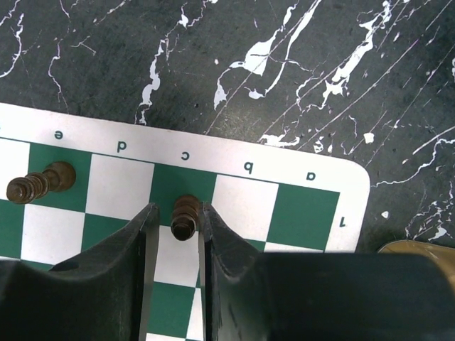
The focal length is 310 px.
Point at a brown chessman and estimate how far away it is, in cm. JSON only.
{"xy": [30, 187], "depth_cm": 13.9}
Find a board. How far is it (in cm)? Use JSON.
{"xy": [287, 195], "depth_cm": 18.3}
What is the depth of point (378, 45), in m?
0.170
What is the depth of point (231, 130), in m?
0.178
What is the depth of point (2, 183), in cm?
18.3
